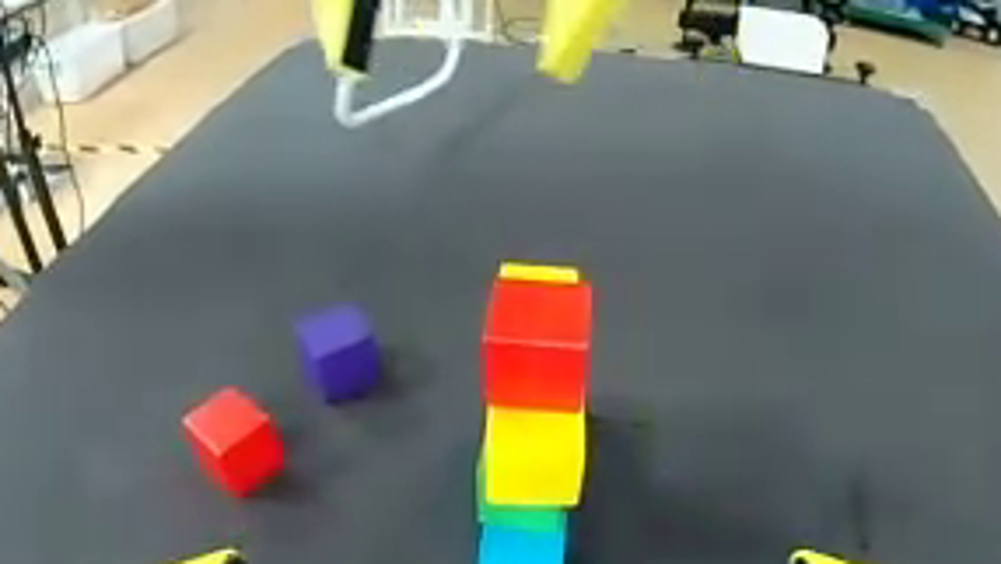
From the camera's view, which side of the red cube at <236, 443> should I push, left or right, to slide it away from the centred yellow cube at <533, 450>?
right
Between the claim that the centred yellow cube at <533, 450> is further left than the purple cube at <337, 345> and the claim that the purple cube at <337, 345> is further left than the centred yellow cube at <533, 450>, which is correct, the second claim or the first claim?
the second claim
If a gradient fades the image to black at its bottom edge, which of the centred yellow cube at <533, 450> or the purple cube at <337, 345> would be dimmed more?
the centred yellow cube
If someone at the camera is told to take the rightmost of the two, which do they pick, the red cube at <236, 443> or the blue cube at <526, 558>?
the blue cube
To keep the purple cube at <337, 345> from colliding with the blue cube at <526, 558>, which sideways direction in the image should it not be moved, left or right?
right
